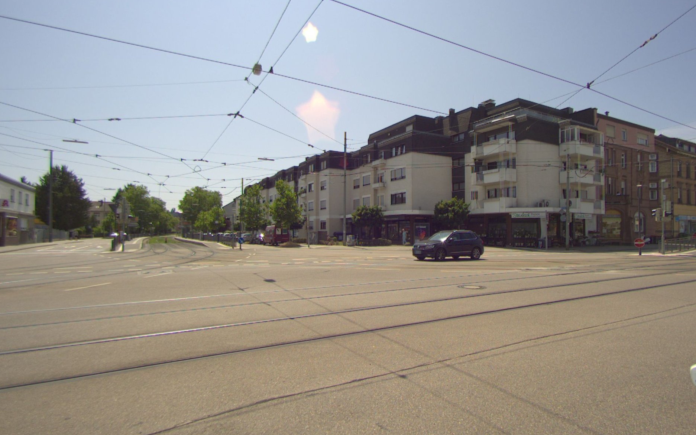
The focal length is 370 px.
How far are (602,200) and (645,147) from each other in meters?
13.3

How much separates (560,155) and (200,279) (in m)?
39.1

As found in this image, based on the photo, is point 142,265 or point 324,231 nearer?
point 142,265

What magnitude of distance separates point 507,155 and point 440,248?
65.6 ft

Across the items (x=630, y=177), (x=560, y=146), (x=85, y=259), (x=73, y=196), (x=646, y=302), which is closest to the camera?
(x=646, y=302)

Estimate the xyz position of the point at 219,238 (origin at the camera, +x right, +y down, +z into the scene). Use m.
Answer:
(-15.73, 2.45, 45.14)

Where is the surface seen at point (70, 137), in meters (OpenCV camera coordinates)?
(-21.89, -6.08, 29.31)

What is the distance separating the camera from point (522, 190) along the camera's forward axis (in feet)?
116

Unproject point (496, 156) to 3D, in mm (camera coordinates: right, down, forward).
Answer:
(15494, -6106, 37940)

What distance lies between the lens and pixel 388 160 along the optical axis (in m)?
44.7

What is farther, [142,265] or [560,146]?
[560,146]

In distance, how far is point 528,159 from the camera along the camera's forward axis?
116ft

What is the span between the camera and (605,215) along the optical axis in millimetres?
41571

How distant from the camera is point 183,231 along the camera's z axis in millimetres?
80423

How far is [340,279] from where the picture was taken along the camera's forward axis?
33.8 ft

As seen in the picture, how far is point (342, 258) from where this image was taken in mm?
18026

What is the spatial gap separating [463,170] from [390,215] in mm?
9744

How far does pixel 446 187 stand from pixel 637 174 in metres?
25.4

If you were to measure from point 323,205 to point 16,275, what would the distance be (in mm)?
41322

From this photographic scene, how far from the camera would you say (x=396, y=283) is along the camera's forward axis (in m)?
9.98

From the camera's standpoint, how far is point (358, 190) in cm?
5009

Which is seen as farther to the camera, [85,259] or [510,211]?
[510,211]

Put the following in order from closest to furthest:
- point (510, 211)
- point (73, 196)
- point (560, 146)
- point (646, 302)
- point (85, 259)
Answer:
point (646, 302) < point (85, 259) < point (510, 211) < point (560, 146) < point (73, 196)
